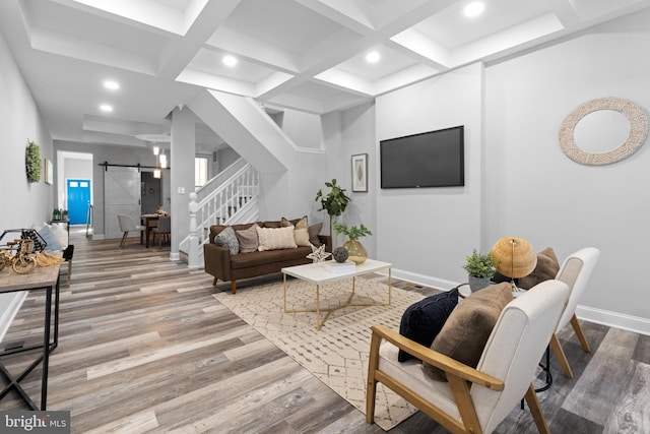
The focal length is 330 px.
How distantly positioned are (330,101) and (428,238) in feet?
9.64

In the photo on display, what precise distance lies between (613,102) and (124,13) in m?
4.34

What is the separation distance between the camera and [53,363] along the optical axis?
2338 mm

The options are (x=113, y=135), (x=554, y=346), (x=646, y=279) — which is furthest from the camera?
(x=113, y=135)

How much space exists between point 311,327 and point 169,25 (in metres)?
3.06

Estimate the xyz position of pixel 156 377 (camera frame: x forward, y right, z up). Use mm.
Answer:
(2174, -1118, -1067)

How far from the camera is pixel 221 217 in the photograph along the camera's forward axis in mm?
5961

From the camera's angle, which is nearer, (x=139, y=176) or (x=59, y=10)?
(x=59, y=10)

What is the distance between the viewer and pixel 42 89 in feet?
15.6

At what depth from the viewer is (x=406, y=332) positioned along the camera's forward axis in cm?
150

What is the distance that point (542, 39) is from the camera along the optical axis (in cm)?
326

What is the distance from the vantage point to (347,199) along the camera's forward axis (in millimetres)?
5508

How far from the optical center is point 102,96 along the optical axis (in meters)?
5.05

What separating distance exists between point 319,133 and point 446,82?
4000 mm

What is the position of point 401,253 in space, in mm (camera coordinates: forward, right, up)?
(4734, 1110, -529)

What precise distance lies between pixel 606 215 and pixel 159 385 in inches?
155

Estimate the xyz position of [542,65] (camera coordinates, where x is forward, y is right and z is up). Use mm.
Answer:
(3385, 2255, 1567)

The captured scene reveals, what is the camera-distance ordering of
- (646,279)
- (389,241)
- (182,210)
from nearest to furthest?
(646,279), (389,241), (182,210)

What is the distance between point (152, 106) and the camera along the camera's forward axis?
557 cm

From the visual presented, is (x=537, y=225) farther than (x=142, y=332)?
Yes

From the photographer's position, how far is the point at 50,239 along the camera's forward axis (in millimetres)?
3537

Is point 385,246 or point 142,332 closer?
point 142,332

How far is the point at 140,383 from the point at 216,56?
381cm
